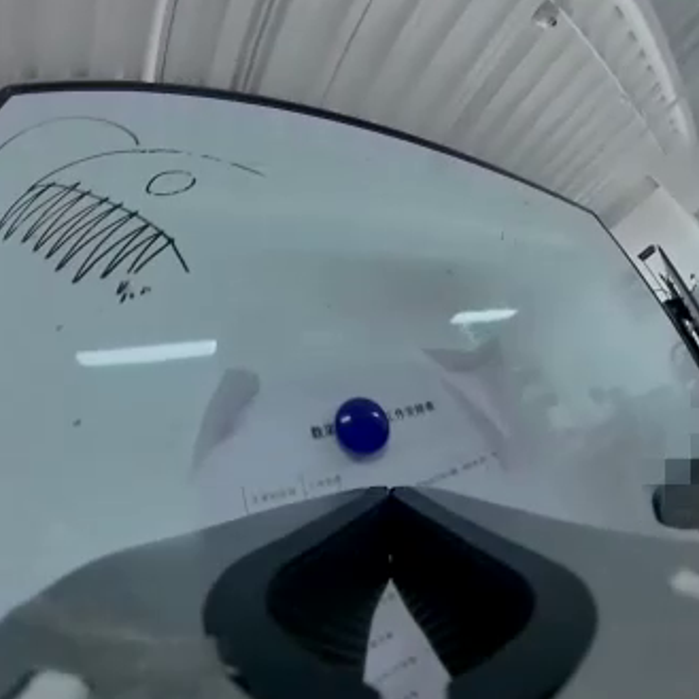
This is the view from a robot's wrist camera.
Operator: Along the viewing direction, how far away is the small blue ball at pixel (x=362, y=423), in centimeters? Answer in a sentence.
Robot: Looking through the camera, the small blue ball at pixel (x=362, y=423) is about 15.2 cm away.
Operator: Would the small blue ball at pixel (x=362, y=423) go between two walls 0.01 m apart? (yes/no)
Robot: no
